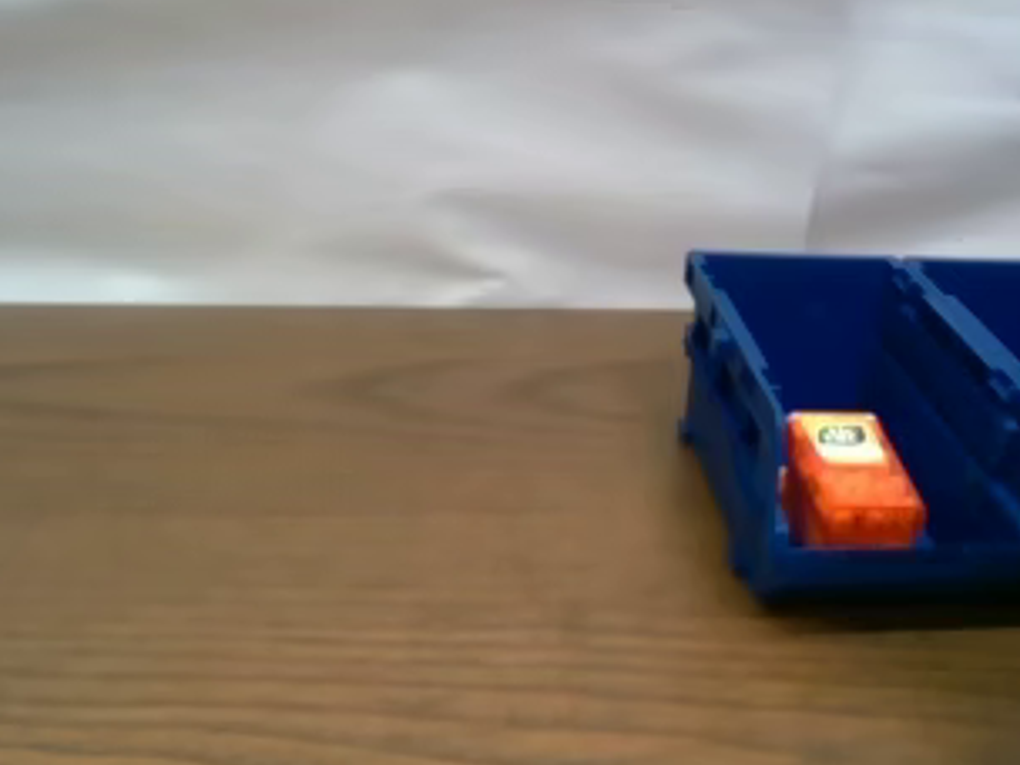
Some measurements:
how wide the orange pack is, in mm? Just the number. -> 45
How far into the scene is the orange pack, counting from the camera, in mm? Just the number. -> 390
